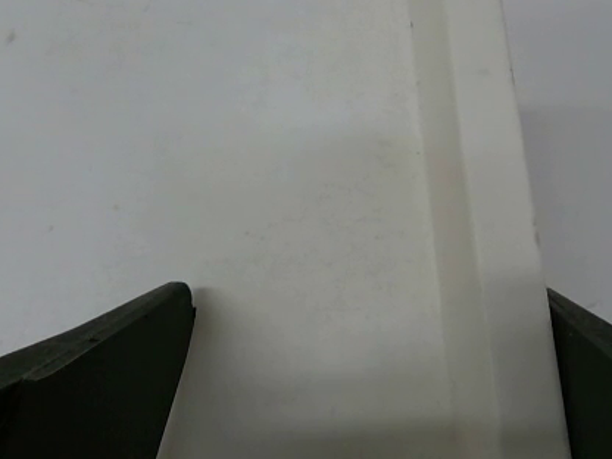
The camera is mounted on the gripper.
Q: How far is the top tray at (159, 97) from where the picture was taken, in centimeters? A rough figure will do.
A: 17
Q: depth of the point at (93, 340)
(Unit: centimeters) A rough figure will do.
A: 11
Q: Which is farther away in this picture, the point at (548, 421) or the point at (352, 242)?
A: point at (352, 242)
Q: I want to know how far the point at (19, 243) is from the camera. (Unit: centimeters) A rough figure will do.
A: 16
